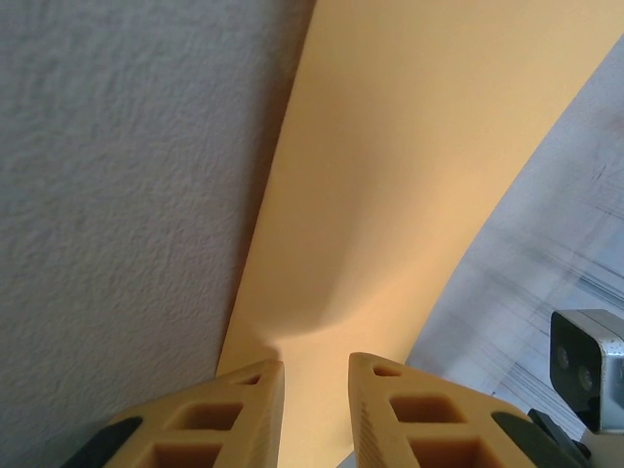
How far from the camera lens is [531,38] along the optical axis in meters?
0.091

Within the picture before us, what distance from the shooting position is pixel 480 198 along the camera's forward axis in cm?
12.5

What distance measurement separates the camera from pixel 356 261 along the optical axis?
0.092 m

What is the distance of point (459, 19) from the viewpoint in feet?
0.229

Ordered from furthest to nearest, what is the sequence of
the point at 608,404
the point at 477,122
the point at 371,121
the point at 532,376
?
the point at 532,376 > the point at 608,404 > the point at 477,122 > the point at 371,121

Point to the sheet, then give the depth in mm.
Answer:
[390,195], 86 mm

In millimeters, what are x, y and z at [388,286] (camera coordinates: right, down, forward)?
(24, 16, 112)

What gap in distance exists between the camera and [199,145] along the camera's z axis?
4.9cm

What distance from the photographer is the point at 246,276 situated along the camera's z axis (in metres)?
0.068

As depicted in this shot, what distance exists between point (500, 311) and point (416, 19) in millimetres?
251

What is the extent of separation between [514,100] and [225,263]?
9.1 cm

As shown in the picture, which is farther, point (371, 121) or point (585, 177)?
point (585, 177)

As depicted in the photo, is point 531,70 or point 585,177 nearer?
point 531,70

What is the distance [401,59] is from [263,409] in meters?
0.065

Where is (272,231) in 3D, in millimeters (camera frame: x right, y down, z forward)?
(-6, 0, 66)

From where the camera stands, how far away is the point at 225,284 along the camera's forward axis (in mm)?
66

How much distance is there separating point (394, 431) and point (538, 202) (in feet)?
0.508

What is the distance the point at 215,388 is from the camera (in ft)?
0.242
